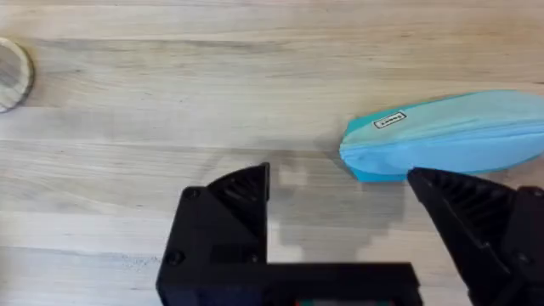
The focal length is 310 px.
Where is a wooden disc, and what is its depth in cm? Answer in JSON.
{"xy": [13, 76], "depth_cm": 41.6}
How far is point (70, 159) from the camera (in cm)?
40.6
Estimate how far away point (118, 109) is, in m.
0.410
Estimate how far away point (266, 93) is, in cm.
39.9
